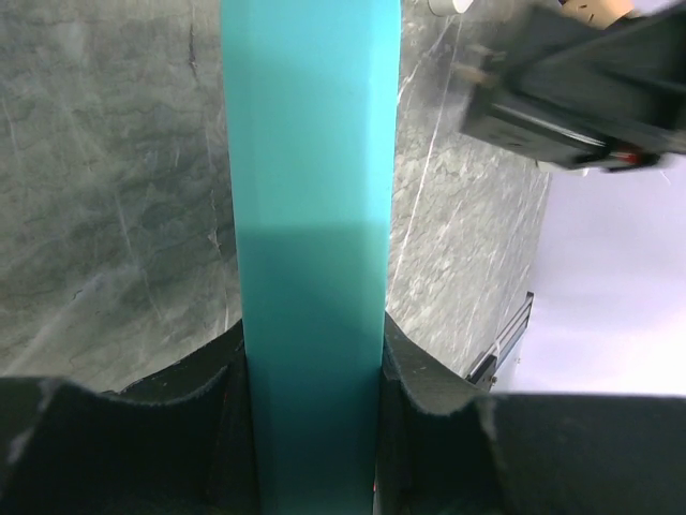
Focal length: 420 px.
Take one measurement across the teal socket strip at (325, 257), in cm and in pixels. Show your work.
Actual size ≈ 3.0 cm
Edges: (238, 257), (387, 257)
Size in the image = 387 - 238 = 149 px
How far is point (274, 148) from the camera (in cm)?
7.5
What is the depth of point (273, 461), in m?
0.098
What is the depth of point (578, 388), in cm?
75.9
